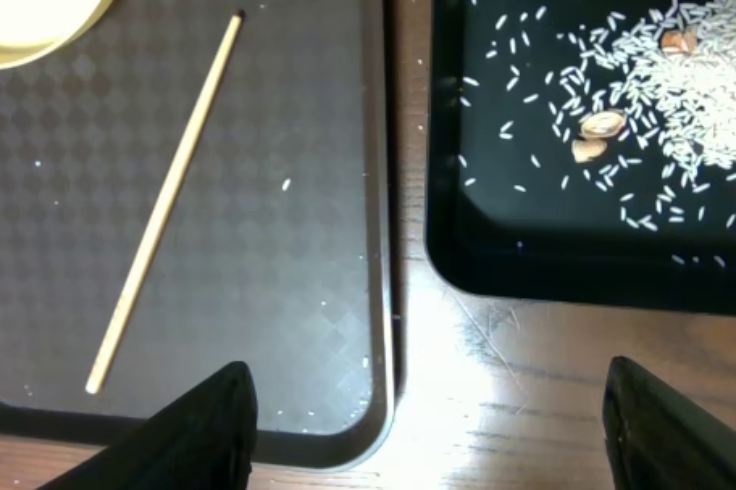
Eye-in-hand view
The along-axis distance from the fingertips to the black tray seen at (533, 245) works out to 16cm.
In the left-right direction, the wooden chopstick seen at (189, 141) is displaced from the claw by 12cm to the left.
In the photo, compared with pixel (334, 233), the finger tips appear lower.
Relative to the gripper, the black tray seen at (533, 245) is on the right.
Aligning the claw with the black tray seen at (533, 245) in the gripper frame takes 5cm to the right and 5cm down.
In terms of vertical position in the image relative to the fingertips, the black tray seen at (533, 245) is further up.
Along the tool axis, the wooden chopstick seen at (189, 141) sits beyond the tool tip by 19cm.
